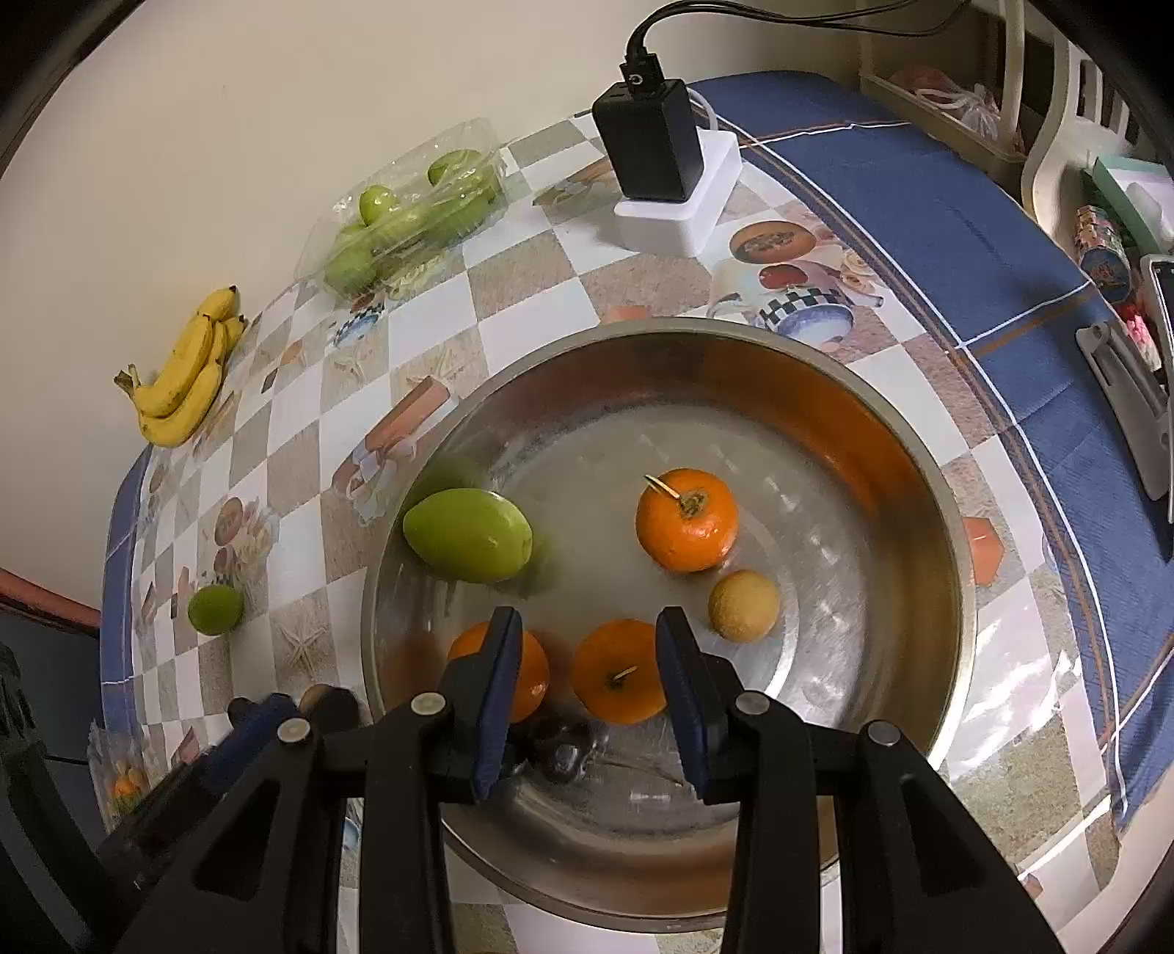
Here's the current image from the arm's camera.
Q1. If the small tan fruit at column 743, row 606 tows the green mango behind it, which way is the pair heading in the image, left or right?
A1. right

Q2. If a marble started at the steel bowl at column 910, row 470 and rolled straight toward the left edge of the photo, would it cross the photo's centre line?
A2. yes

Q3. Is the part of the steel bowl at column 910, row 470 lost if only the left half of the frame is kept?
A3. yes

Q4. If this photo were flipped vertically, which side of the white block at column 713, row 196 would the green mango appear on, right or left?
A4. left

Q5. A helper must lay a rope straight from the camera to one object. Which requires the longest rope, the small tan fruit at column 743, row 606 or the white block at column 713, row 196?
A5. the white block

